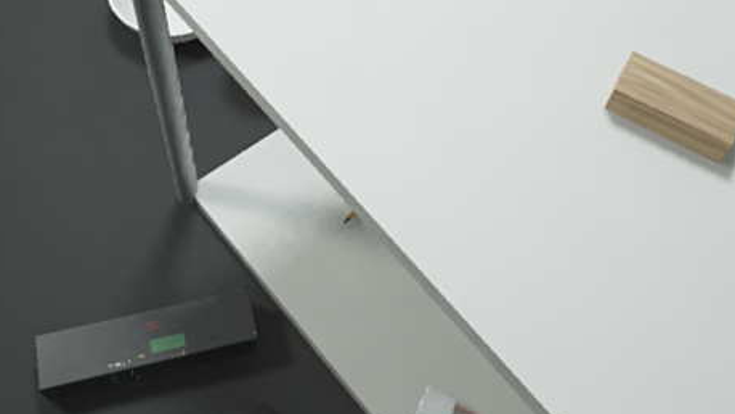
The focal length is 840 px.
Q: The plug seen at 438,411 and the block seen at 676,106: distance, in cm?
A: 34.2 cm.
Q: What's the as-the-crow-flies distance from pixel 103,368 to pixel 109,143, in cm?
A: 23.8 cm.
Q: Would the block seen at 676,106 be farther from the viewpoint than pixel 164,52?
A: No.
